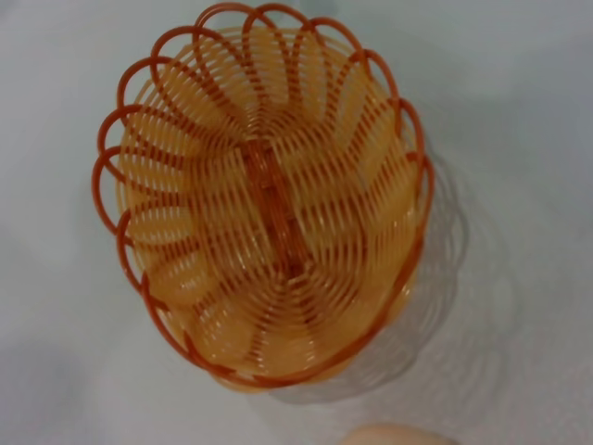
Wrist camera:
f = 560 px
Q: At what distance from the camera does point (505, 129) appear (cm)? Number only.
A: 29
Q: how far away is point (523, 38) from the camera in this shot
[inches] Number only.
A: 12
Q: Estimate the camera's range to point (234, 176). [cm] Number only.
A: 27
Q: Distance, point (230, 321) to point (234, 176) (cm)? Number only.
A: 7
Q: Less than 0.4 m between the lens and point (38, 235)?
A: yes
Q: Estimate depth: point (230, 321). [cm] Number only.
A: 23
